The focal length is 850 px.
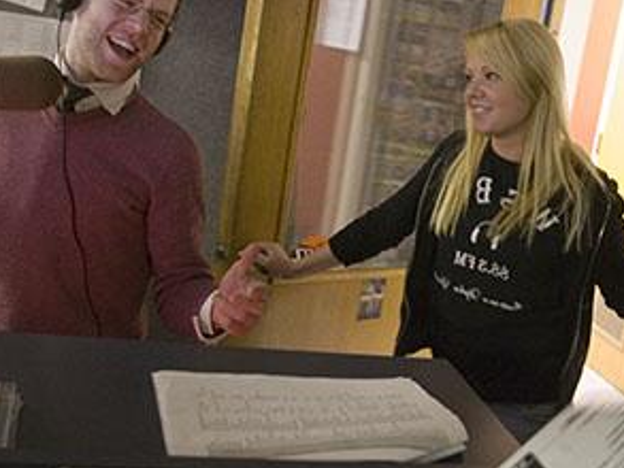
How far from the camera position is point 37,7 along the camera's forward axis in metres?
2.08

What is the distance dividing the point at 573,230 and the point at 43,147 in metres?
0.92

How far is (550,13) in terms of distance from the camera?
7.71ft

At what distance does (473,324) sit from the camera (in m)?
1.56

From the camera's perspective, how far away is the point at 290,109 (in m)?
1.98

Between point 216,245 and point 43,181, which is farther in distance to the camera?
point 216,245

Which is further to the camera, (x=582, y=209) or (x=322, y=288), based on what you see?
(x=322, y=288)

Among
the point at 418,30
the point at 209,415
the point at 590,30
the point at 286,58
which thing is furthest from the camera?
the point at 590,30

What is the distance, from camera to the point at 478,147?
1652 millimetres

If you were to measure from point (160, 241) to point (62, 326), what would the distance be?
0.20m

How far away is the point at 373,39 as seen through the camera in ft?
7.23

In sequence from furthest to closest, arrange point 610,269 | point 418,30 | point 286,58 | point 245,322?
point 418,30, point 286,58, point 610,269, point 245,322

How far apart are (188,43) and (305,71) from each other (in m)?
0.39

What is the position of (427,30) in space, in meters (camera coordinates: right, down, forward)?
(0.31, -0.55, 2.29)

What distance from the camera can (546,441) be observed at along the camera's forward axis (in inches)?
16.2

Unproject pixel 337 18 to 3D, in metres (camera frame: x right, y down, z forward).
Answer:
(0.06, -0.54, 2.11)

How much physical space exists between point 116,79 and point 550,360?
2.98 feet

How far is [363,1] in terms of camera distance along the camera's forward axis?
214 centimetres

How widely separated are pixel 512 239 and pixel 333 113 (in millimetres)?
793

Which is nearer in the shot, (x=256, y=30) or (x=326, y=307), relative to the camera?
(x=256, y=30)

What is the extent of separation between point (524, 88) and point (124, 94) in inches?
29.2

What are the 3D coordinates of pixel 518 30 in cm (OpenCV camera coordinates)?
(40, -39, 161)

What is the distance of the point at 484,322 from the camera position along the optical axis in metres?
1.55
